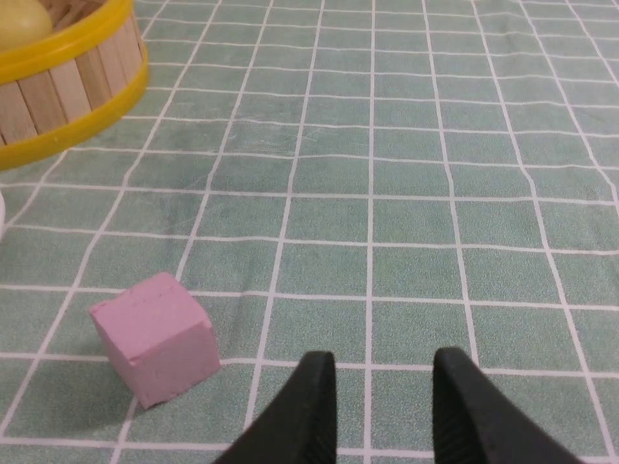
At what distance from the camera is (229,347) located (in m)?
0.274

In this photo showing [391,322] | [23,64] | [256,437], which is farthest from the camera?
[23,64]

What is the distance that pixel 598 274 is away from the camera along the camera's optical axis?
11.76 inches

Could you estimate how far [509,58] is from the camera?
48.9 cm

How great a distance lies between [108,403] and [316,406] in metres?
0.190

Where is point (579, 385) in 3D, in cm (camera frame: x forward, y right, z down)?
(24.8, 11.9, 6.8)

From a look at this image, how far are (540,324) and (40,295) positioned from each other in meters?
0.246

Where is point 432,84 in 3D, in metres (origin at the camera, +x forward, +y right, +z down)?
(0.459, 0.098, -0.117)

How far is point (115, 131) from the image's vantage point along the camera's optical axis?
16.45 inches

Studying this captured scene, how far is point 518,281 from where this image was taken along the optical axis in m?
0.297

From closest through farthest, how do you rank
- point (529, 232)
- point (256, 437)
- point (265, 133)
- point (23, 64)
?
1. point (256, 437)
2. point (529, 232)
3. point (23, 64)
4. point (265, 133)

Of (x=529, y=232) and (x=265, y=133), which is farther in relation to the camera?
(x=265, y=133)

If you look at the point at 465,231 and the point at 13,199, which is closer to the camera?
the point at 465,231

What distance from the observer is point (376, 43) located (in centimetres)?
51.8

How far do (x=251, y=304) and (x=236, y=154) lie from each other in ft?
0.440

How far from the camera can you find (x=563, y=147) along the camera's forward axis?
1.275 feet

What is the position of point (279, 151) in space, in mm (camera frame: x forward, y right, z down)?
(395, -20, -54)

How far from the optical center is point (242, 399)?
25.2cm

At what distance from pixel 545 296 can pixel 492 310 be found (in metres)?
0.031

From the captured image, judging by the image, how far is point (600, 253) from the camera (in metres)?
0.310

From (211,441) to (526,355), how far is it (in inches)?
5.65

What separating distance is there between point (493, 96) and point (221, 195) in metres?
0.226
